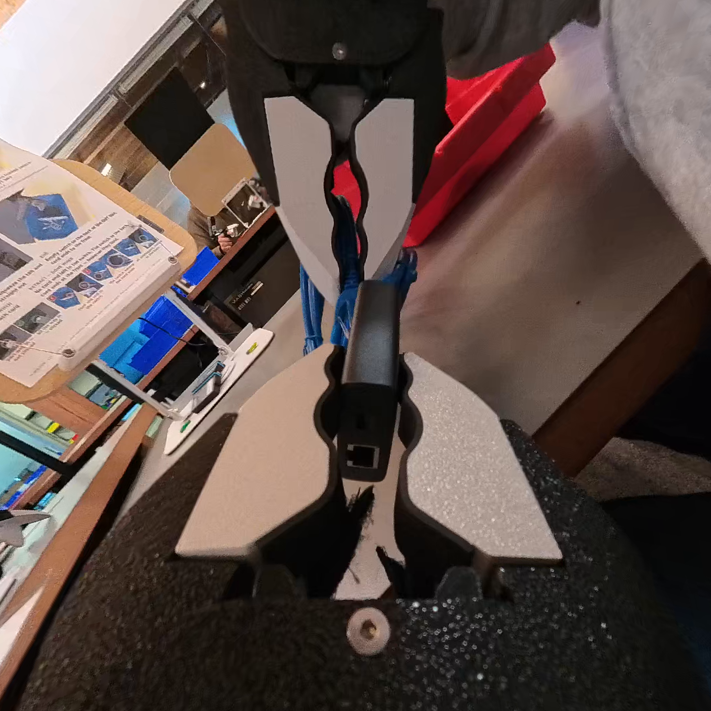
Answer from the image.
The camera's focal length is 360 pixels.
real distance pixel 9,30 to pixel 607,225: 460 cm
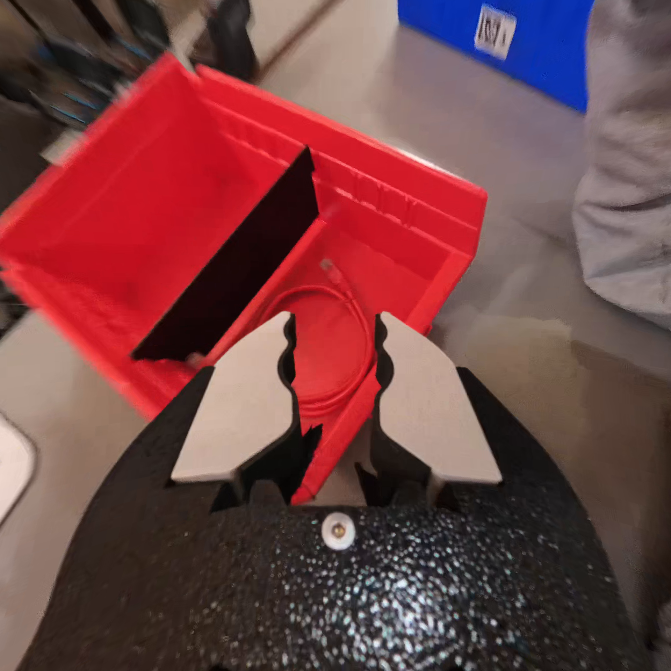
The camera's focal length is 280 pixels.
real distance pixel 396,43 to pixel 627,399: 45 cm
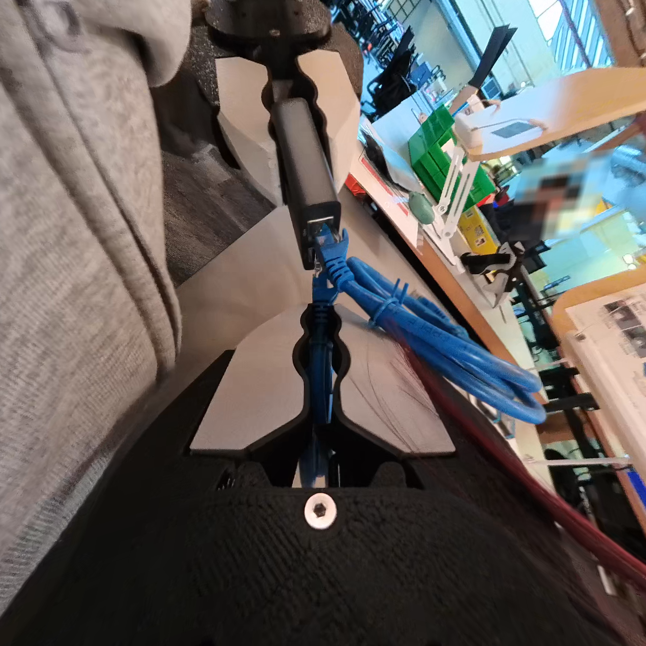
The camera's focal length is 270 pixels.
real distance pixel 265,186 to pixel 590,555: 70 cm
